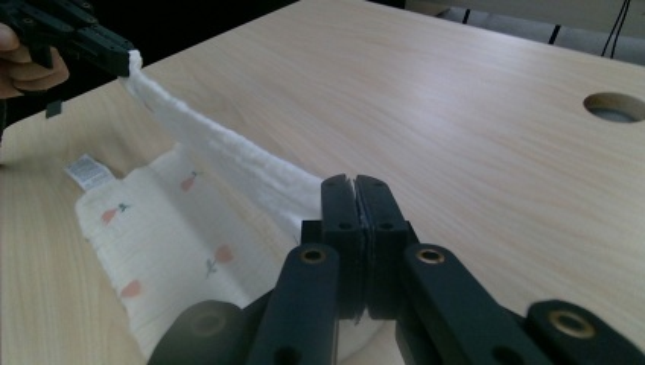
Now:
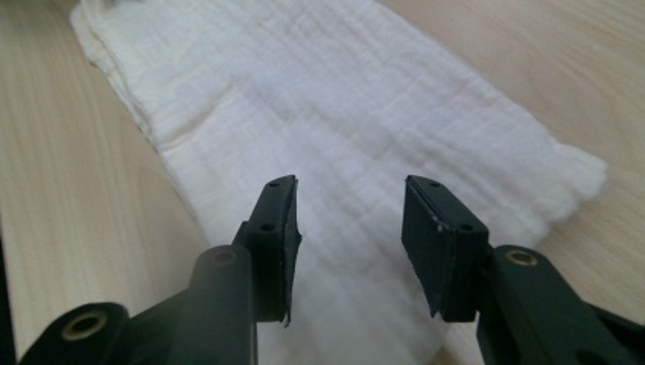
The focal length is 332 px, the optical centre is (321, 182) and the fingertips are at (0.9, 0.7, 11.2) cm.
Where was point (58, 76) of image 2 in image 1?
[59, 252]
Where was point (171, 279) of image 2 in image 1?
out of view
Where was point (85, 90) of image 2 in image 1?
[78, 262]
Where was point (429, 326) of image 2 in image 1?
out of view
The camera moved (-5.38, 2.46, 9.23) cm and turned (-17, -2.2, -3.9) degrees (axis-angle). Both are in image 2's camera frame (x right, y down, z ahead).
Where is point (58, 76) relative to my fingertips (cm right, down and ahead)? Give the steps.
Same point in image 1: (59, 252)
Lens distortion: small
Without the rotation = (59, 252) rotated by (17, 2.2, 3.9) degrees = (81, 135)
Disparity in y = 135 - 76 = 59 px
Pixels from centre = 135 - 182 = -47 px
Depth = (focal length · move down - pixels from centre · move ahead) / disparity = (332 · 2.46 - (-47) · 9.23) / 59 = (816.72 - (-433.81)) / 59 = 1250.53 / 59 = 21.2 cm
Right of the camera ≈ -17.0 cm
Down from the camera ≈ -6.8 cm
Offset = (right, down, depth) - fingertips = (-17.0, -6.8, 21.2) - (0.9, 0.7, 11.2) = (-17.9, -7.5, 10.0) cm
Is that point where the fingertips would close? no
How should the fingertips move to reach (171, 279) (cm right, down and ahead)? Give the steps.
Same point in image 1: out of view, so can't triangulate
Depth ≈ 13.2 cm
Right of the camera = (x - centre x) · depth / focal length = (171 - 321) · 13.2 / 332 = -6.0 cm
Down from the camera = (y - centre y) · depth / focal length = (279 - 182) · 13.2 / 332 = 3.9 cm
Offset = (right, down, depth) - fingertips = (-6.0, 3.9, 13.2) - (0.9, 0.7, 11.2) = (-6.9, 3.2, 2.0) cm
Is that point where the fingertips would close? no
